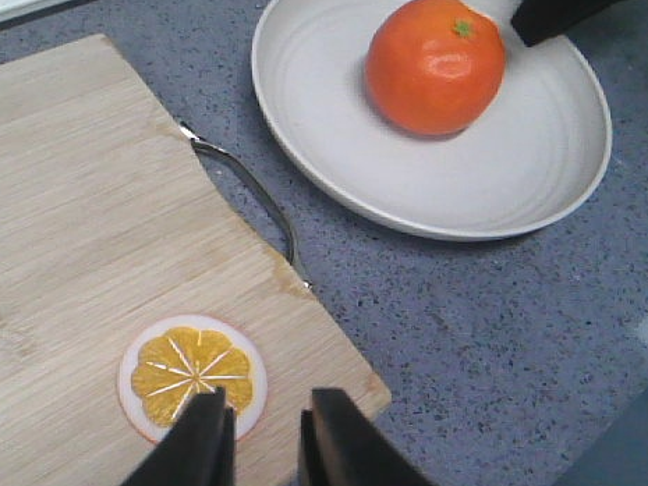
Teleop here, how wide is the orange at pixel (436, 56) so I can set the jaws?
Answer:
7.0 centimeters
How far is the plate at pixel (507, 177) from me, looking through this camera?
Answer:
37.9 centimeters
If you measured straight from the cutting board at pixel (21, 212) to the orange at pixel (436, 56) with a ruler, what would you get?
Answer:
21.1 centimeters
